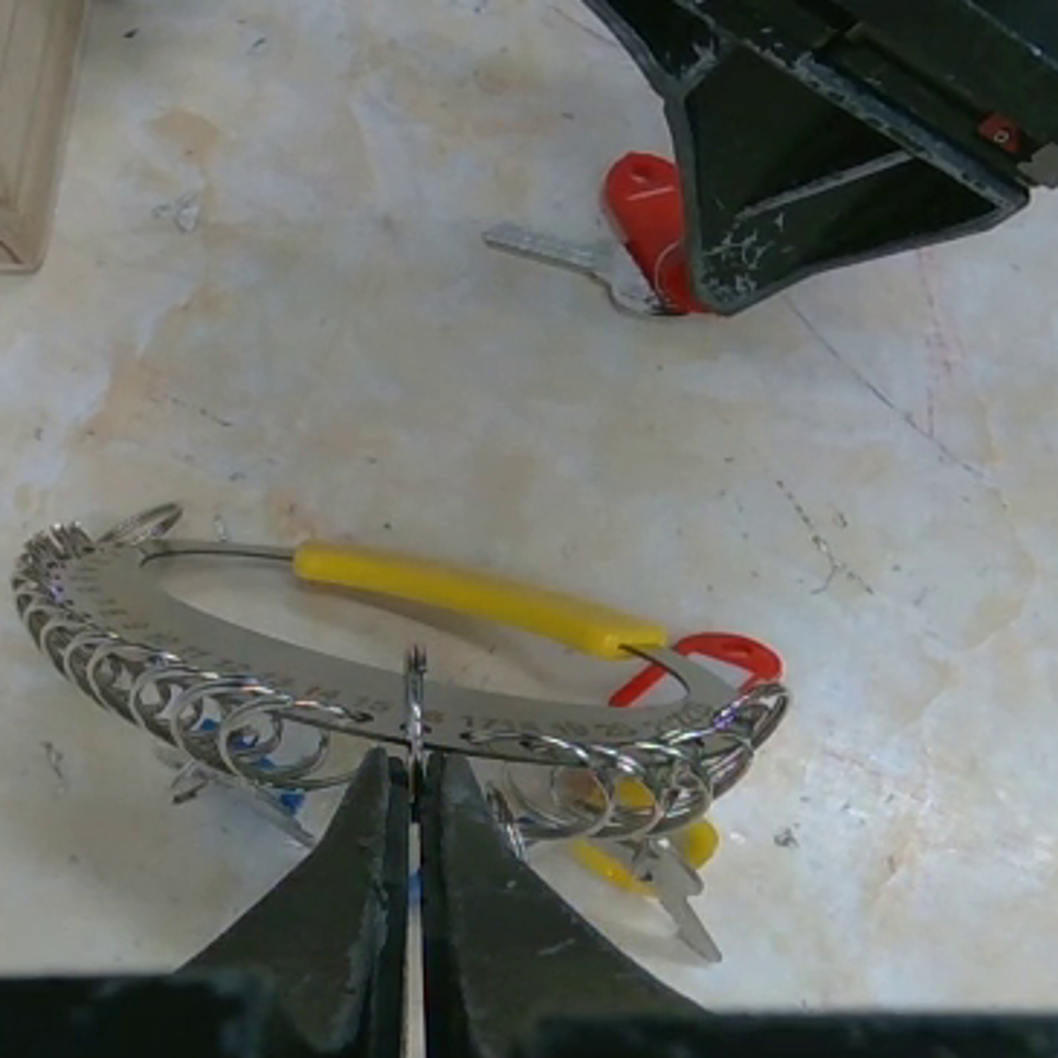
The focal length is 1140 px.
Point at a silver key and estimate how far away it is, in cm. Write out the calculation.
Pixel: (610, 262)
Endpoints: (511, 223), (657, 294)
Span in the image = √((657 − 511)² + (294 − 223)²) = 162 px
Physical span ≈ 4.0 cm
Depth = focal length × physical span / span in the image = 1140 × 4.0 / 162 = 28.1 cm
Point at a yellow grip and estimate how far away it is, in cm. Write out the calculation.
Pixel: (584, 624)
Endpoints: (296, 550), (657, 645)
Span in the image = √((657 − 296)² + (645 − 550)²) = 373 px
Physical span ≈ 7.8 cm
Depth = focal length × physical span / span in the image = 1140 × 7.8 / 373 = 23.8 cm
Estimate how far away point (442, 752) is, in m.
0.147
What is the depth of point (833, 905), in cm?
22.3
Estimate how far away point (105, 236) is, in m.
0.276
